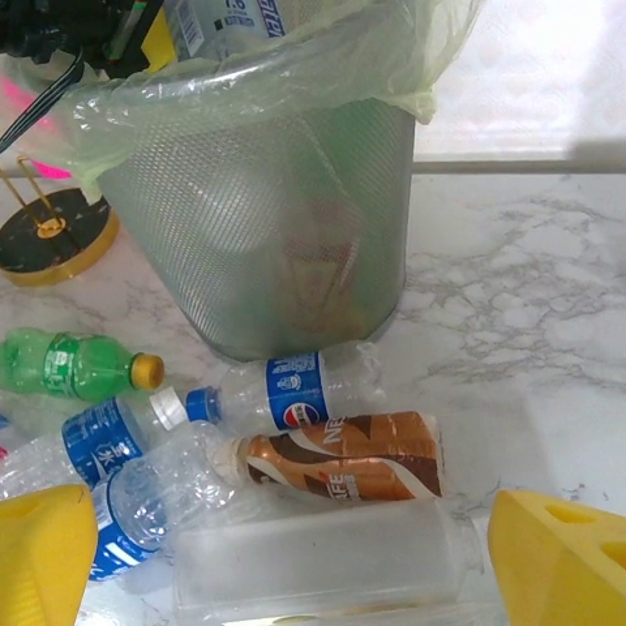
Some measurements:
How should the gripper move sideways to line up with the green-and-white label at <61, 352>: to the left or to the right? -> left
Is a rightward move of the green bottle at <90, 368> required to bring it in line with the stationary gripper? Yes or no? -> Yes
If the robot's other arm moved the yellow cap at <149, 368> into line with this gripper, toward which side of the image would it move it? -> right
